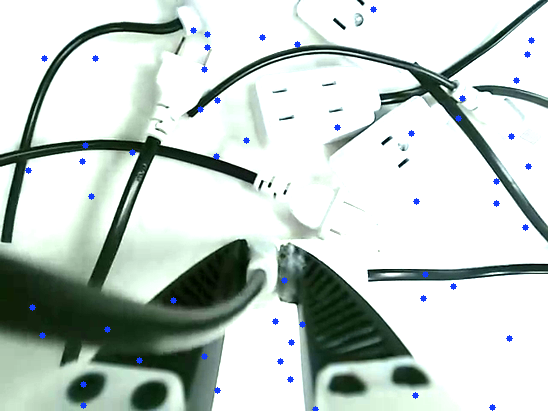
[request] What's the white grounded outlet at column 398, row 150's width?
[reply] 28 mm
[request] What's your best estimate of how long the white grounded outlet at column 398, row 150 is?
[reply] 52 mm
